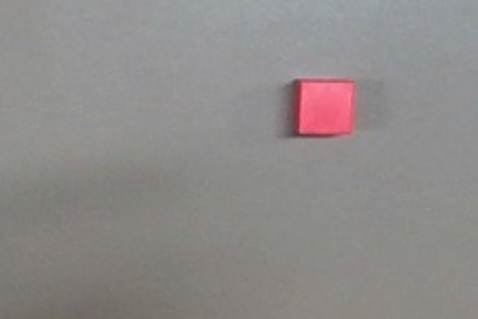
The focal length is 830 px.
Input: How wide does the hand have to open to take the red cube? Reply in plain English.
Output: Somewhere near 0.037 m.
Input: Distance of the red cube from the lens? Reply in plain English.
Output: The red cube sits about 0.538 m away.
